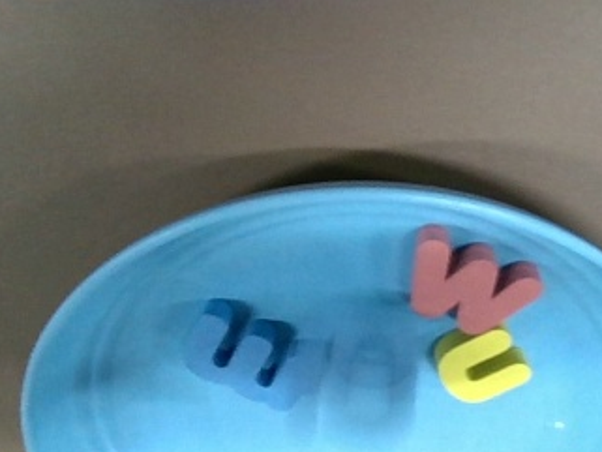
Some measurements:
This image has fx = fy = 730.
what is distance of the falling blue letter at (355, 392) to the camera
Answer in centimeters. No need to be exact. Approx. 22 cm
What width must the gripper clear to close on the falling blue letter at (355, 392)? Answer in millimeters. Approx. 26 mm
